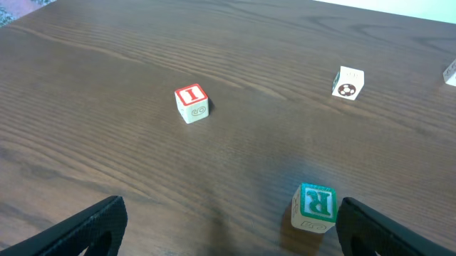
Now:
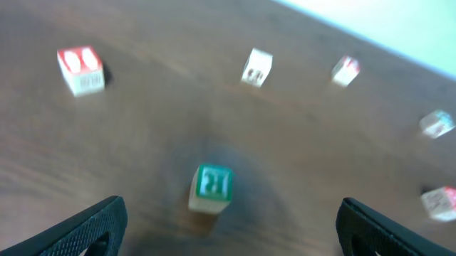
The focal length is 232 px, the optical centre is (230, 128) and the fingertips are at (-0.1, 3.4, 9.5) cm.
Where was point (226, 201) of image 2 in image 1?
[331, 221]
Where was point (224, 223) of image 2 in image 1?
[328, 244]
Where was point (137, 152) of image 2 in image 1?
[240, 171]
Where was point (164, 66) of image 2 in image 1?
[256, 92]
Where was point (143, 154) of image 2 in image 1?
[245, 173]
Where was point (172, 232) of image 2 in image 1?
[277, 248]
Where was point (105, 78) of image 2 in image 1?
[209, 108]
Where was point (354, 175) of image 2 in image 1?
out of view
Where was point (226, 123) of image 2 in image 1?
[320, 141]
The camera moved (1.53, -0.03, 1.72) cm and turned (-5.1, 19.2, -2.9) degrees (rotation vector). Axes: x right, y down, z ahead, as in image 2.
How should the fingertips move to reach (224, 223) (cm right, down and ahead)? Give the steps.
In image 1: (328, 244)
Lens distortion: small, but the point shifts too little to triangulate reliably
Estimated depth ≈ 20.5 cm
Right of the camera = (x − centre x) × depth / focal length = (224 − 230) × 20.5 / 232 = -0.5 cm
Down from the camera = (y − centre y) × depth / focal length = (223 − 128) × 20.5 / 232 = 8.4 cm
From the fingertips = (right, down, depth) − fingertips = (-0.5, 8.4, 20.5) − (-0.1, 3.4, 9.5) = (-0.4, 5.0, 11.0) cm
Would closing now pinch that exact spot? no
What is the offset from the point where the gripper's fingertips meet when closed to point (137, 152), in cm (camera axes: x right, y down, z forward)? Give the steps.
In image 1: (240, 171)
Lens distortion: small
Without the rotation = (240, 171) rotated by (5.1, -19.2, 2.9) degrees = (159, 150)
Disparity in x = 159 − 137 = 22 px
Pixels from centre = 159 − 230 = -71 px
Depth = (focal length × move right − pixels from centre × move ahead) / disparity = (232 × 1.53 − (-71) × 1.72) / 22 = (354.96 − (-122.12)) / 22 = 477.08 / 22 = 21.7 cm
Right of the camera = (x − centre x) × depth / focal length = (137 − 230) × 21.7 / 232 = -8.7 cm
Down from the camera = (y − centre y) × depth / focal length = (152 − 128) × 21.7 / 232 = 2.2 cm
From the fingertips = (right, down, depth) − fingertips = (-8.7, 2.2, 21.7) − (-0.1, 3.4, 9.5) = (-8.6, -1.2, 12.2) cm
Would closing now pinch that exact spot? no
